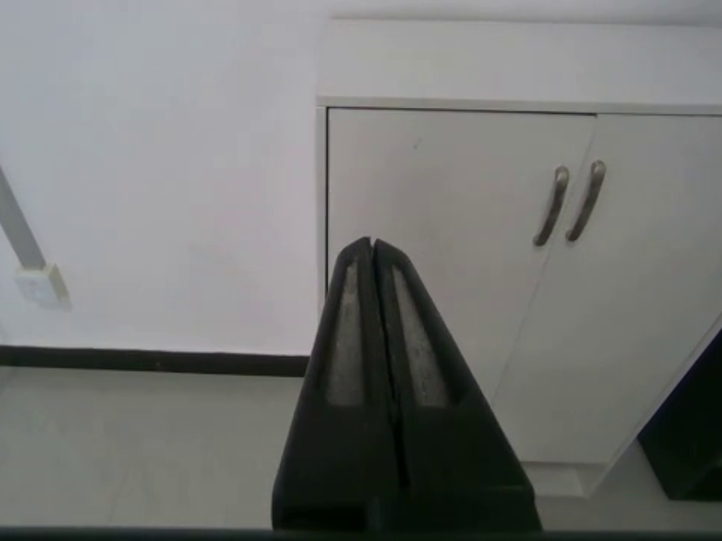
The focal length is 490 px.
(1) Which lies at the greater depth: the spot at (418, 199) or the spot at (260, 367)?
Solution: spot at (260, 367)
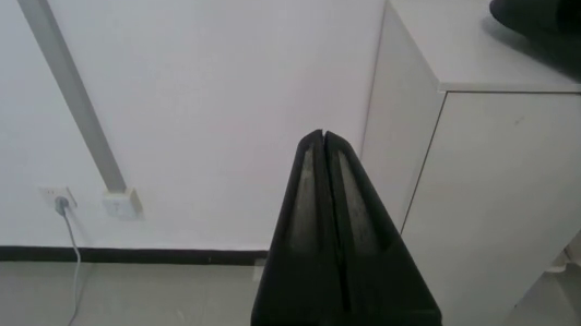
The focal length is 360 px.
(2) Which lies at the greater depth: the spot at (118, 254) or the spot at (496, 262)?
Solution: spot at (118, 254)
